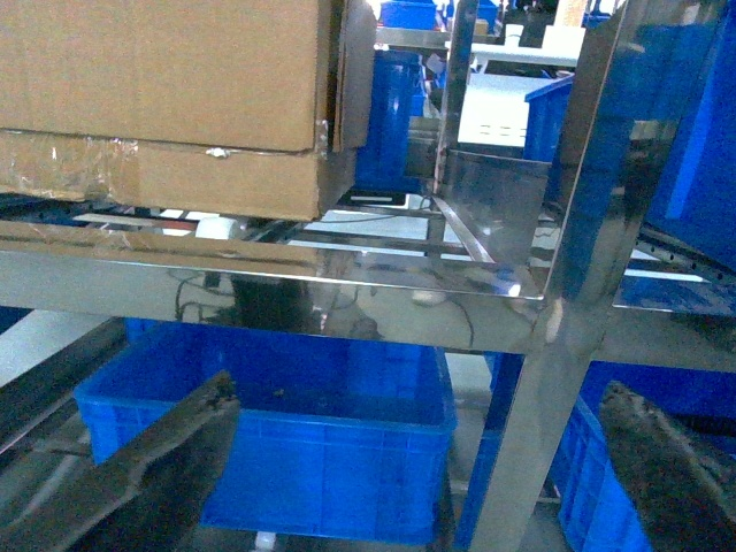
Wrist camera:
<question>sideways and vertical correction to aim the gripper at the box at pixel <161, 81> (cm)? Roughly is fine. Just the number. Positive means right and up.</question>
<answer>-15, +4</answer>
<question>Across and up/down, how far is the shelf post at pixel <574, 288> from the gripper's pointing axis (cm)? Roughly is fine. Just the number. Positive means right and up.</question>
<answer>+9, -5</answer>
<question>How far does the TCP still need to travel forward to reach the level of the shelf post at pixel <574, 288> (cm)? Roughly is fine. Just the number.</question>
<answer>13</answer>
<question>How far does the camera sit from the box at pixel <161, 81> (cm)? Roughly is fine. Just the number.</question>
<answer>29</answer>
